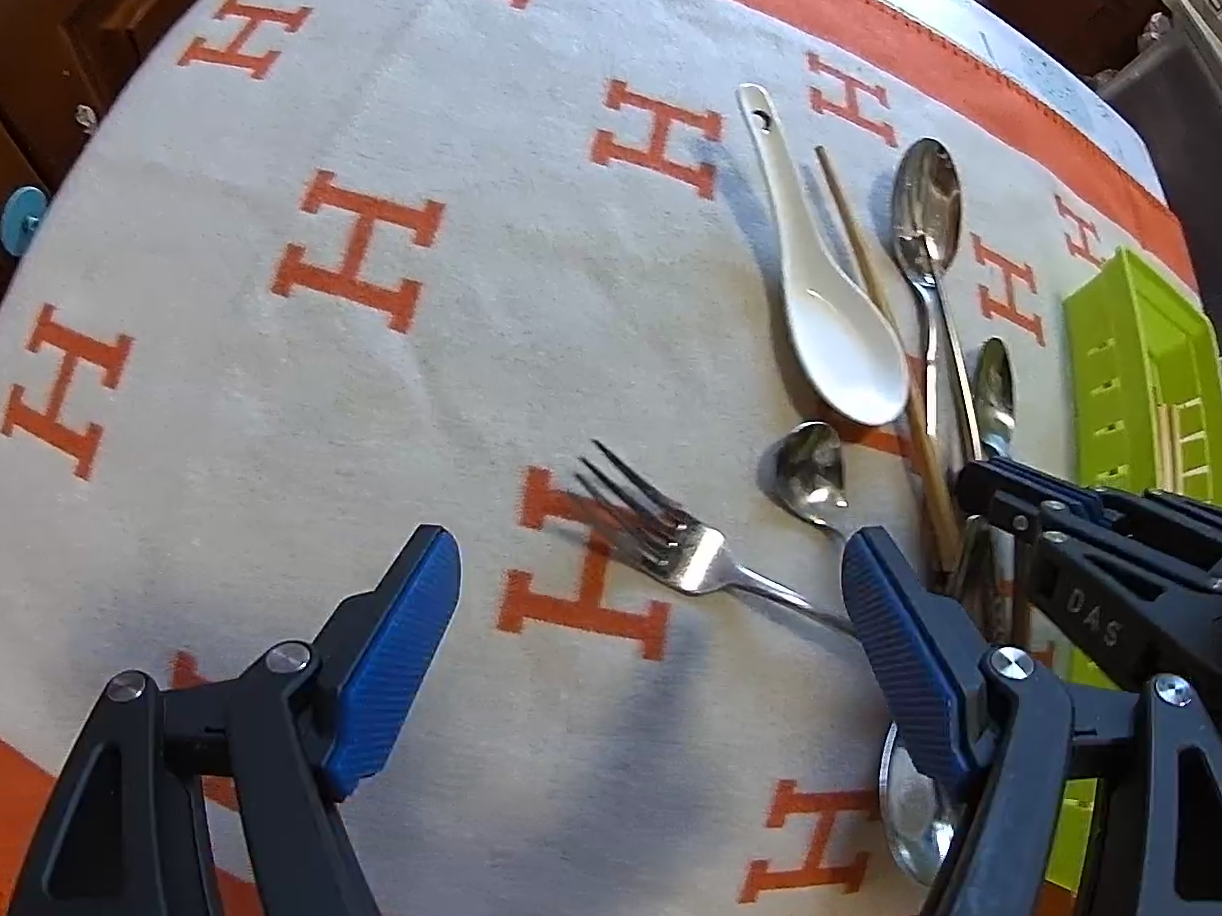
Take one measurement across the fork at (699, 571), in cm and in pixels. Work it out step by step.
True size ≈ 1.9 cm
Edge pixels: (684, 593), (724, 538)
Size in the image = √((724 - 684)² + (593 - 538)²) = 68 px
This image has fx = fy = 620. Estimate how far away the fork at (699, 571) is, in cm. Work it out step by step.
Depth = focal length × true size / size in the image = 620 × 1.9 / 68 = 17.3 cm
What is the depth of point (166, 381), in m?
0.136
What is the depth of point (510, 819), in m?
0.128
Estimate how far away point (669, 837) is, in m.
0.137
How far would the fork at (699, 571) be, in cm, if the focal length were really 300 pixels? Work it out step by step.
Depth = focal length × true size / size in the image = 300 × 1.9 / 68 = 8.4 cm
